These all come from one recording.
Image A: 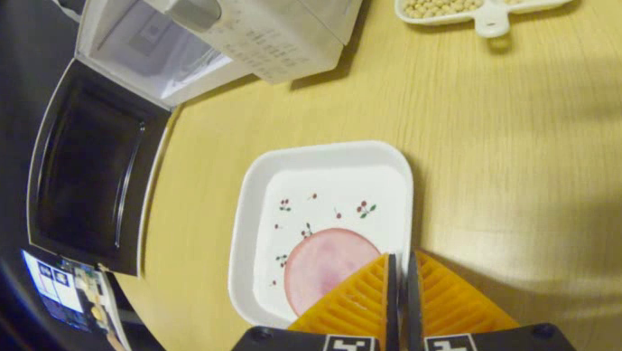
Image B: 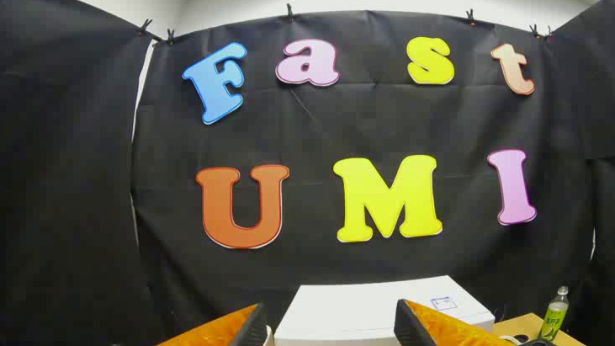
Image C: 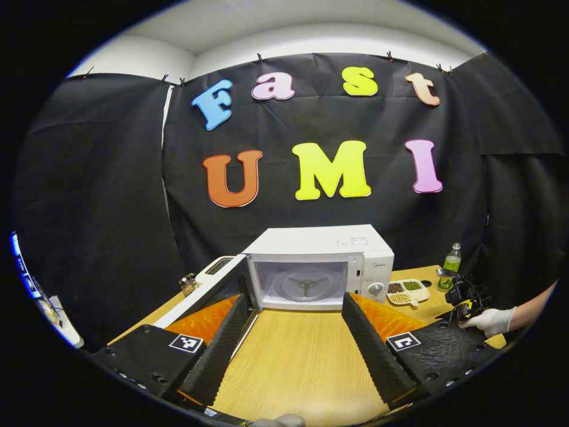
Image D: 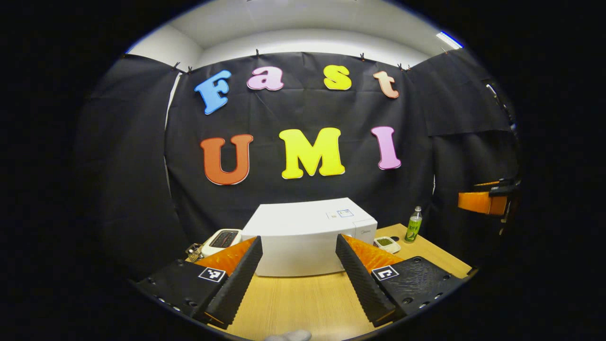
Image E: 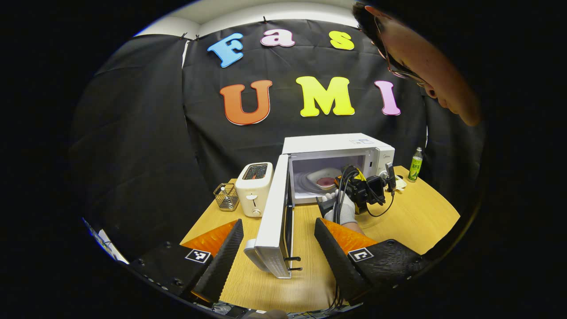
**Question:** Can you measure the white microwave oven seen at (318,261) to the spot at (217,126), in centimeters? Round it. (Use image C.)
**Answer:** about 86 cm

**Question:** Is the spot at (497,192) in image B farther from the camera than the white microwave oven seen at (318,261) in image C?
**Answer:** yes

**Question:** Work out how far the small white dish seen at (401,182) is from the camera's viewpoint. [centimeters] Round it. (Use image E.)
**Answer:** about 51 cm

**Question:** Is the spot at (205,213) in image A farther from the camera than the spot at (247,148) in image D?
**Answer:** no

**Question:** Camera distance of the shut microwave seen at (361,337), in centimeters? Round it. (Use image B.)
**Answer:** about 34 cm

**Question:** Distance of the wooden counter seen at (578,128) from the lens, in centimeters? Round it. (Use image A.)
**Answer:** about 9 cm

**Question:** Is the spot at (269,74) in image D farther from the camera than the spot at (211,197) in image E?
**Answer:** no

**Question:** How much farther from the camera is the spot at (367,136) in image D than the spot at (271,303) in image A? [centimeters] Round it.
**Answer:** 60 cm

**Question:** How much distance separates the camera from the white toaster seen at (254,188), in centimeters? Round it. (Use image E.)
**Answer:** about 42 cm

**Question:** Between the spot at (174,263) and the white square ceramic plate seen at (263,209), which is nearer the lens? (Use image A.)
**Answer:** the white square ceramic plate seen at (263,209)

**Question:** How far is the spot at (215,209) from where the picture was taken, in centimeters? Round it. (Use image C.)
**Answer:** about 87 cm

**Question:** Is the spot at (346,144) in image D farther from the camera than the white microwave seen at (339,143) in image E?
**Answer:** yes

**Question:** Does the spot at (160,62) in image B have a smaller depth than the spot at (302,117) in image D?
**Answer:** no

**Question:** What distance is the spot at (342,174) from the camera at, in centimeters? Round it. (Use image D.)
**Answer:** about 81 cm

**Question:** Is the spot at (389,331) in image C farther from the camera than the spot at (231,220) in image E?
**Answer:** no

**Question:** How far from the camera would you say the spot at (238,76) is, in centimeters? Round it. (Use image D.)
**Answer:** about 69 cm

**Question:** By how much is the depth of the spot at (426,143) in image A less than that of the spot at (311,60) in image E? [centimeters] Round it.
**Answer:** 48 cm

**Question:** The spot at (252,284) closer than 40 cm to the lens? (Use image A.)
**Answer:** yes

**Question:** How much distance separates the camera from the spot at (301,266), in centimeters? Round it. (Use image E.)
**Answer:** about 25 cm

